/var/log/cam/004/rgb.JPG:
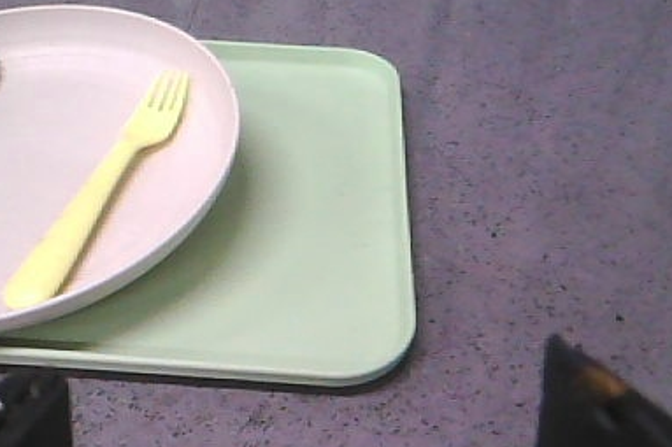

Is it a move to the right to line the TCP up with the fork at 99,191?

nope

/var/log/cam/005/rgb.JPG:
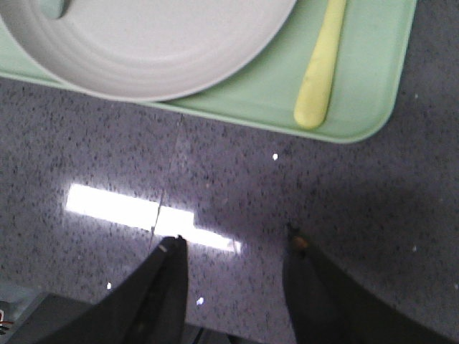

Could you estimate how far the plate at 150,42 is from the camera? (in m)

0.267 m

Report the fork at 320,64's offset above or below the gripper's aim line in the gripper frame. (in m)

up 0.049 m

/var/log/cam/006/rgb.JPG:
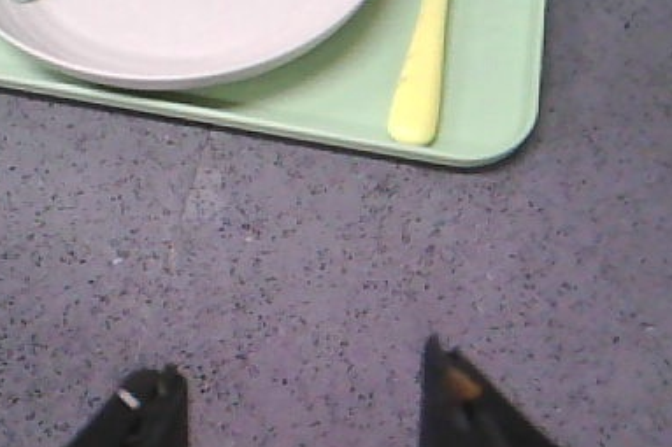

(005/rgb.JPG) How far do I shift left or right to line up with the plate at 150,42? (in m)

left 0.062 m

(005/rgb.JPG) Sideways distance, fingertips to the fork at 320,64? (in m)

right 0.061 m

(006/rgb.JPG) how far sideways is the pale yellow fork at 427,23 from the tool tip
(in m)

right 0.065 m

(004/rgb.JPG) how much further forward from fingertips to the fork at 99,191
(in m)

0.302 m

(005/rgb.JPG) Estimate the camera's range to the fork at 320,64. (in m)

0.251 m

